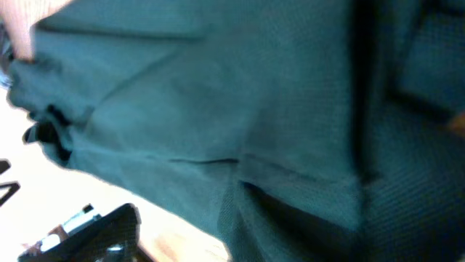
Q1. Please report the left/right offset of the dark fabric at pixel (225, 109) from the gripper. (Unit: cm)
A1. Left 0.2 centimetres

Q2. How far vertically does the dark fabric at pixel (225, 109) sit from the gripper's forward line, in the gripper's own frame in cm?
A2. Up 3.6 centimetres

Q3. Checking: how far is the dark fabric at pixel (225, 109) from my camera right now in cm?
A3. 10.5 centimetres

